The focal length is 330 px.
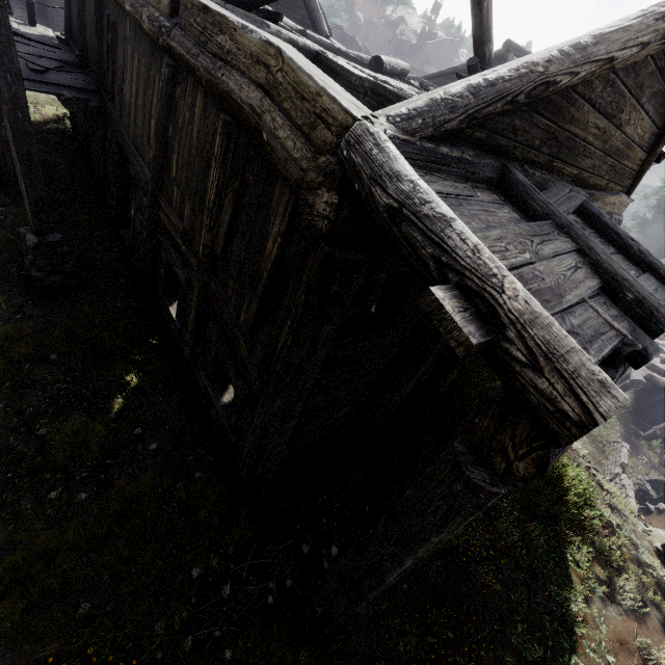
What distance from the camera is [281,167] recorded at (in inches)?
126

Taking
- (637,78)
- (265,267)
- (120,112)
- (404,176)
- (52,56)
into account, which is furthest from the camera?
(52,56)

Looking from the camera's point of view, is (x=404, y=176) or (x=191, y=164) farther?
(x=191, y=164)

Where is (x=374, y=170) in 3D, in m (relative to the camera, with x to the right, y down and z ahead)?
(0.30, -1.14, 2.34)

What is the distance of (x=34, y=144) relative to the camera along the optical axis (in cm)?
550

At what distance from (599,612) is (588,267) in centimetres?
668

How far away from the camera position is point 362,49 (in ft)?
153

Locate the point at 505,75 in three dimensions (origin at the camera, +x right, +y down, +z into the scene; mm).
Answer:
(1505, -2237, 2893)

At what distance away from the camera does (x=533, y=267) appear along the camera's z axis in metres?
2.59

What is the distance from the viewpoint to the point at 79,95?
8.41 metres

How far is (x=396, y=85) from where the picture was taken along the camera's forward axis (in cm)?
725

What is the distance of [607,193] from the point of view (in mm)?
6496

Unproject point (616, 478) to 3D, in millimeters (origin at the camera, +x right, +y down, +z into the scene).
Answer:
(10356, 5320, 12117)

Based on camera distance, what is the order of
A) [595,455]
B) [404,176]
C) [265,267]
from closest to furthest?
[404,176] → [265,267] → [595,455]

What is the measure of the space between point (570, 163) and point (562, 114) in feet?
4.53

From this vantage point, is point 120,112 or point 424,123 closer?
point 424,123

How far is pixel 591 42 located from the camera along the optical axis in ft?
10.2

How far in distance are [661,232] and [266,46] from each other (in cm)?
4847

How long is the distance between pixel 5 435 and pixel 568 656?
9295 mm

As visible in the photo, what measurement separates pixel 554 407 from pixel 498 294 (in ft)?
2.19

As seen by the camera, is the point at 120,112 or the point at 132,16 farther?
the point at 120,112

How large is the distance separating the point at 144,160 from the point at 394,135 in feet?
20.7

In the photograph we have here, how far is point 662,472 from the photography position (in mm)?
14773
